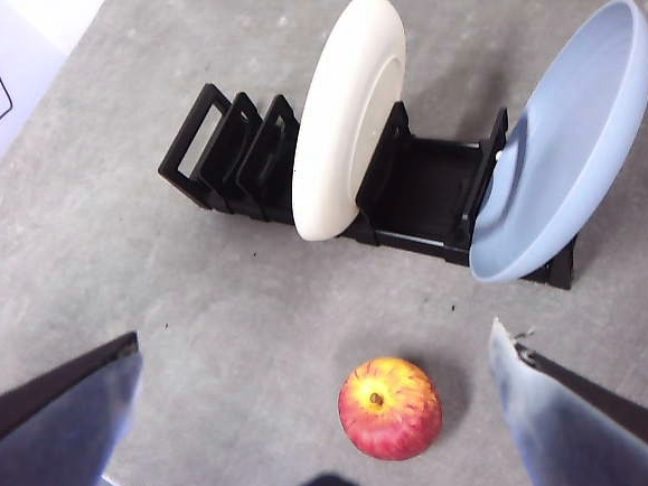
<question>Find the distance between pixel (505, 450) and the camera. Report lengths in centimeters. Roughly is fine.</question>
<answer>Close to 36 cm.</answer>
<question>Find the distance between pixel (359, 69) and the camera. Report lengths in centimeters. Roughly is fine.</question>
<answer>Close to 33 cm.</answer>
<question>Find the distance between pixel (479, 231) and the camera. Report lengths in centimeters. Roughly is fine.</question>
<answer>Close to 42 cm.</answer>
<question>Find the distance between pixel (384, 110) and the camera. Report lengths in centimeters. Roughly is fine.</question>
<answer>Close to 42 cm.</answer>
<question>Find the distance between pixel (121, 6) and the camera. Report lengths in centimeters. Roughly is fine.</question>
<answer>Close to 90 cm.</answer>
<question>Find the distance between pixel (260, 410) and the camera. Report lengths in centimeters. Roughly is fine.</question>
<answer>Close to 9 cm.</answer>
